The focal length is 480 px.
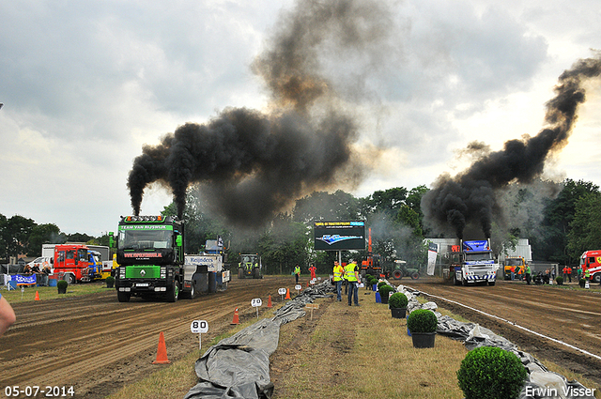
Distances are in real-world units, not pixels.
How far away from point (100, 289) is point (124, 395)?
3213 centimetres

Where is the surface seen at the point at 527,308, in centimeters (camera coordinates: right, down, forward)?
(969, 466, 2038)

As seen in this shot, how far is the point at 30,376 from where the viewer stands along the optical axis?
8148mm

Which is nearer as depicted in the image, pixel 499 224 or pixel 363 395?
pixel 363 395

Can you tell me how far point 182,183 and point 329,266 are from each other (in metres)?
48.7

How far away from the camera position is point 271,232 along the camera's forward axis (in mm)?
79688

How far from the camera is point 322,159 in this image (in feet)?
127

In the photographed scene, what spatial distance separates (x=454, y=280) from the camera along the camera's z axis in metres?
42.8

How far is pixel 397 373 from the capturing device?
323 inches

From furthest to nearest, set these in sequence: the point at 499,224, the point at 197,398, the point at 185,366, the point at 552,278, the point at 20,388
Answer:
1. the point at 499,224
2. the point at 552,278
3. the point at 185,366
4. the point at 20,388
5. the point at 197,398

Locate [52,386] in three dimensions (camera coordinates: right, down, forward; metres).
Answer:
(-3.93, 2.96, 7.55)

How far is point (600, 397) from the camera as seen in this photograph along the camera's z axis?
673 cm

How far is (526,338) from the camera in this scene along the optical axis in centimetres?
1208

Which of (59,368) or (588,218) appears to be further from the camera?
(588,218)

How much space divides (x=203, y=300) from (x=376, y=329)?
45.1 feet

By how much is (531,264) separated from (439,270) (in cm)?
1306

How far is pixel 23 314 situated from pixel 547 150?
152 ft

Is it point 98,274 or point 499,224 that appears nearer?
point 98,274

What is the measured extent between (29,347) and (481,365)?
1014 cm

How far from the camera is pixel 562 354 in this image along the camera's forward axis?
10.0 meters

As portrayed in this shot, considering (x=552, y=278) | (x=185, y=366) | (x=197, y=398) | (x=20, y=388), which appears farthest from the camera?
(x=552, y=278)

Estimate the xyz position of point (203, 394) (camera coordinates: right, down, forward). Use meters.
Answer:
(-1.25, 2.52, 6.14)

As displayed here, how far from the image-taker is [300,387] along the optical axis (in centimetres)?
730
